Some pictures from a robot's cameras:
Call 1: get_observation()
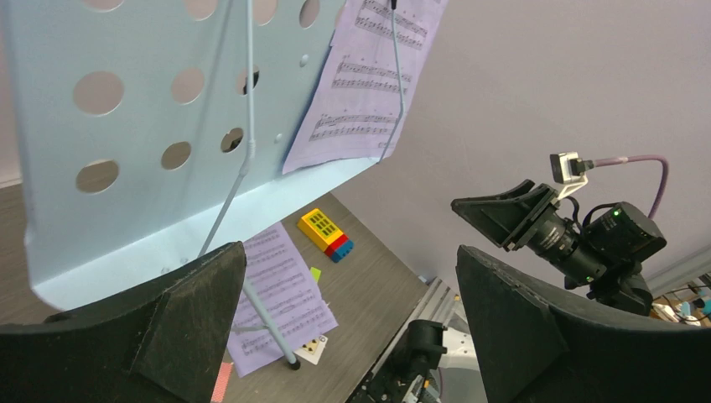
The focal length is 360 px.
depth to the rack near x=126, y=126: 18.3 centimeters
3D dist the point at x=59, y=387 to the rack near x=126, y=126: 15.8 centimeters
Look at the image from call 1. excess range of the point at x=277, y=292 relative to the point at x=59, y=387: 68.5 centimeters
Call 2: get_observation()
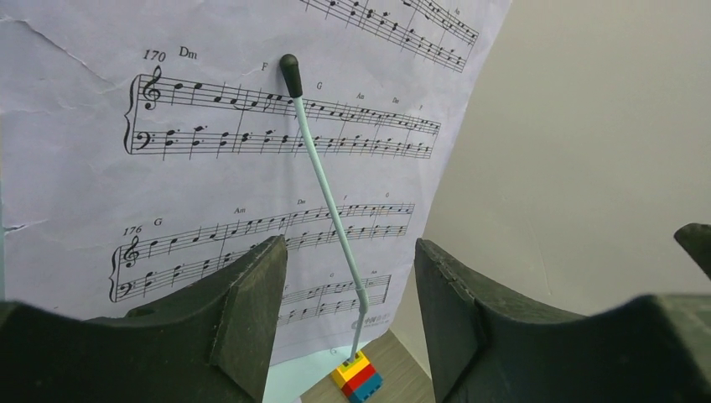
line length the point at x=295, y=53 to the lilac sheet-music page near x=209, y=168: 4.7 centimeters
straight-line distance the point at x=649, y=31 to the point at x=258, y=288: 55.7 centimeters
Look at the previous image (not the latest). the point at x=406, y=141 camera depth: 90.8 centimeters
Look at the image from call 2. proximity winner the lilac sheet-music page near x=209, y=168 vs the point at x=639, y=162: The lilac sheet-music page near x=209, y=168
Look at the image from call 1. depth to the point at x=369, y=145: 43.8 centimeters
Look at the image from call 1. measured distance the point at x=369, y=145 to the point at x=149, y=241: 27.0 centimeters
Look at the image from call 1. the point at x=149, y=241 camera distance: 23.4 centimeters
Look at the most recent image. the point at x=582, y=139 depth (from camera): 50.2 centimeters
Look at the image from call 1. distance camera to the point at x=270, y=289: 74.2 centimeters
